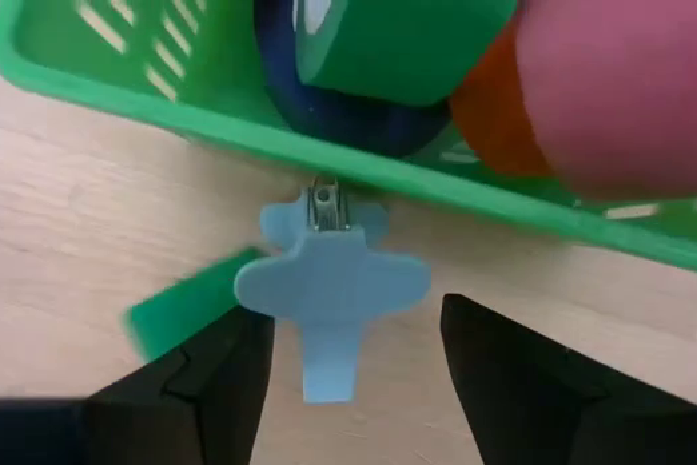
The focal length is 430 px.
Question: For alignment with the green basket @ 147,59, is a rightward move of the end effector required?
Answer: No.

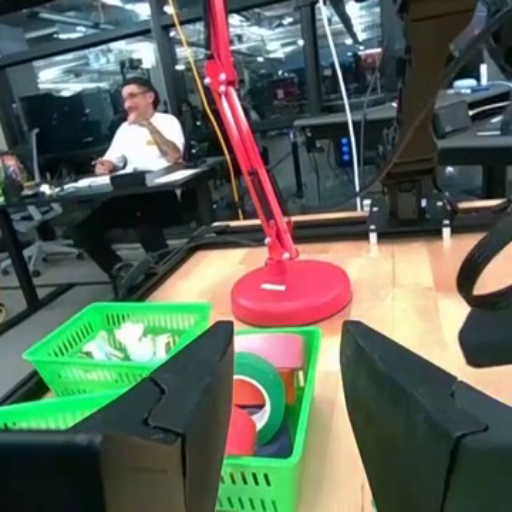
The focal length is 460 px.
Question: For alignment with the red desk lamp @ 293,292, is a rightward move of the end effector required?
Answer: Yes.

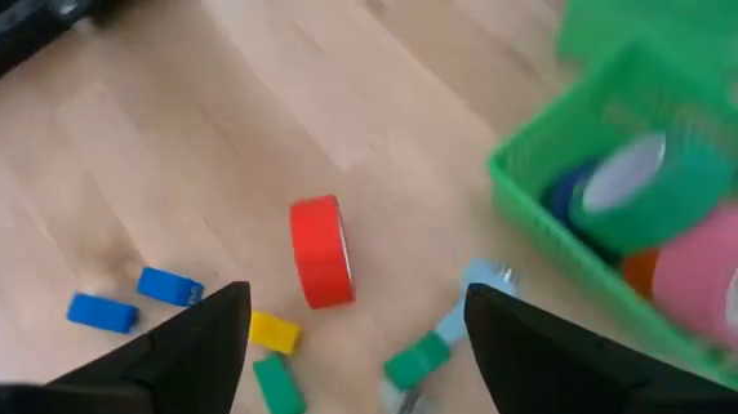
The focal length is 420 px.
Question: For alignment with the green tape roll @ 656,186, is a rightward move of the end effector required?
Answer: Yes.

